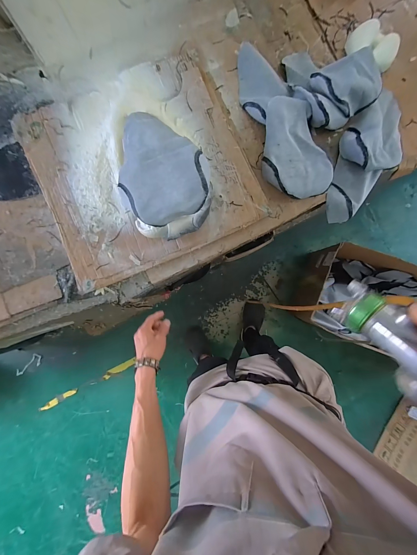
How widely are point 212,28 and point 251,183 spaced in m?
0.540

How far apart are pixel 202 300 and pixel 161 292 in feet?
0.859

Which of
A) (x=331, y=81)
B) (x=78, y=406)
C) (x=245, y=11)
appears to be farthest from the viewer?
(x=78, y=406)

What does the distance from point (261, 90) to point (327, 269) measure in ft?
2.710

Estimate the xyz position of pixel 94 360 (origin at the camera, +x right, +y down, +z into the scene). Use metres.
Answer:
(-0.712, 0.514, 1.453)

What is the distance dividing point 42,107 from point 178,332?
1148 millimetres

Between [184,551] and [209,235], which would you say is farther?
[209,235]

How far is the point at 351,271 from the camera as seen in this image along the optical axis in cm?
134.6

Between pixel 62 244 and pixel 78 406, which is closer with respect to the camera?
pixel 62 244

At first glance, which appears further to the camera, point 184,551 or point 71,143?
point 71,143

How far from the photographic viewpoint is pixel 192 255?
70.5 cm

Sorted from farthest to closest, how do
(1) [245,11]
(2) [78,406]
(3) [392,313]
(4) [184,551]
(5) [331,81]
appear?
(2) [78,406]
(1) [245,11]
(5) [331,81]
(4) [184,551]
(3) [392,313]

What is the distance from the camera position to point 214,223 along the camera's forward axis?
26.69 inches

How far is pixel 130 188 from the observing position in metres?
0.527

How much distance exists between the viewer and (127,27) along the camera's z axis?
719mm

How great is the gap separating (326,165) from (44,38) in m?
0.878

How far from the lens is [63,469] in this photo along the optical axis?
4.590 feet

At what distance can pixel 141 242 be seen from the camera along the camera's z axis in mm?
686

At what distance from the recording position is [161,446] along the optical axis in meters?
0.425

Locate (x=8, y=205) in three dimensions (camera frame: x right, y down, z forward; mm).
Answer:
(-584, -211, 684)

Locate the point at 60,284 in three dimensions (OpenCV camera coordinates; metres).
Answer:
(-0.443, 0.020, 0.698)

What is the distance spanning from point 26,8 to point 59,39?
0.079 m

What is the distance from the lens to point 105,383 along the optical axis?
1460 millimetres
